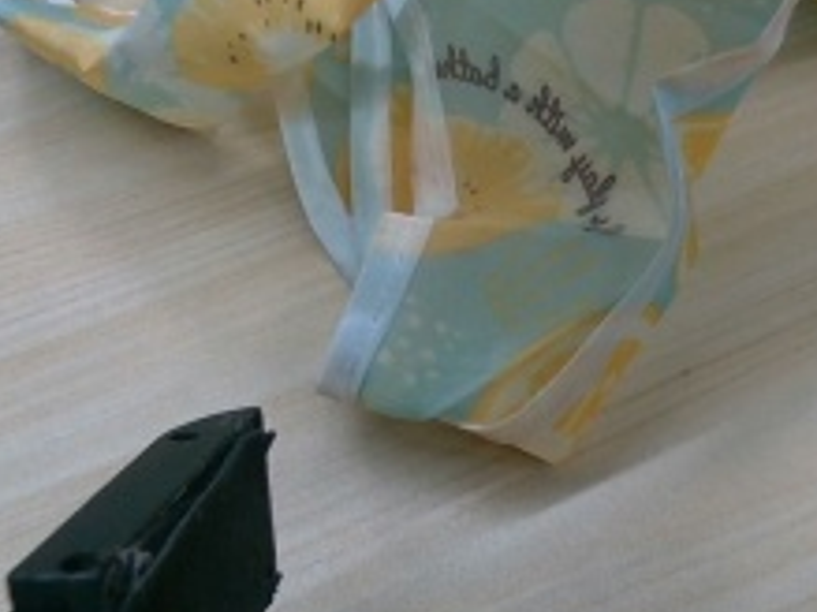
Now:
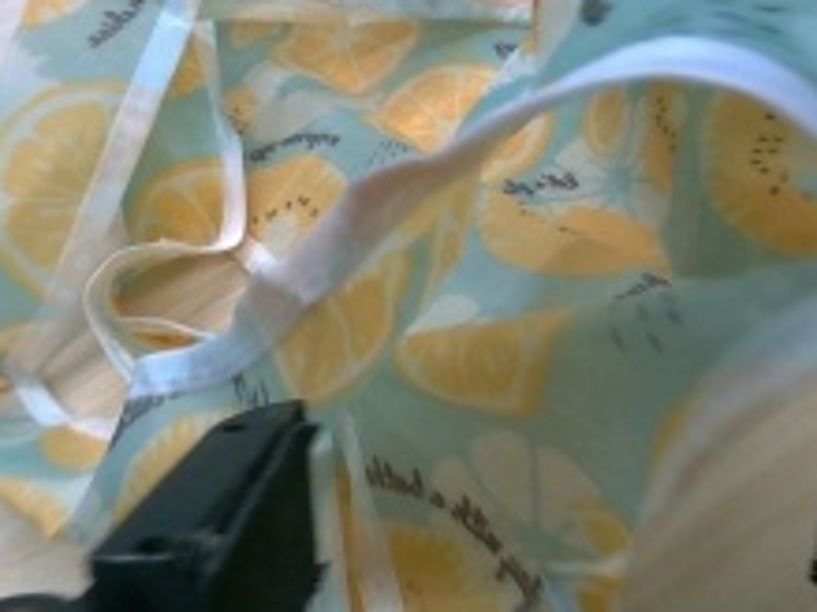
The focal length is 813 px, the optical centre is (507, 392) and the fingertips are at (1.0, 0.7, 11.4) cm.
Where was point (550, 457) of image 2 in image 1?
[660, 16]
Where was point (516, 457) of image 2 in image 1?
[618, 23]
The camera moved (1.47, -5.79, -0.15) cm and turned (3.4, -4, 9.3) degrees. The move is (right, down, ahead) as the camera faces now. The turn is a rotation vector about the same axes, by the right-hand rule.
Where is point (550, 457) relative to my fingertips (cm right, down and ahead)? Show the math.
Same point in image 1: (660, 16)
Lens distortion: small
With the camera's turn undone = (660, 16) rotated by (-3.4, 4, -9.3) degrees = (656, 45)
Shift in y = 45 - 457 = -412 px
Pixels from centre = 45 - 392 = -347 px
Depth = (focal length · move down - pixels from centre · move ahead) / shift = (813 · (-5.79) - (-347) · (-0.15)) / (-412) = (-4707.27 - 52.05) / (-412) = -4759.32 / (-412) = 11.6 cm
Right of the camera = (x - centre x) · depth / focal length = (550 - 507) · 11.6 / 813 = 0.6 cm
Down from the camera = (y - centre y) · depth / focal length = (457 - 392) · 11.6 / 813 = 0.9 cm
Offset = (right, down, depth) - fingertips = (0.6, 0.9, 11.6) - (1.0, 0.7, 11.4) = (-0.4, 0.2, 0.2) cm
Would closing now pinch that exact spot? yes
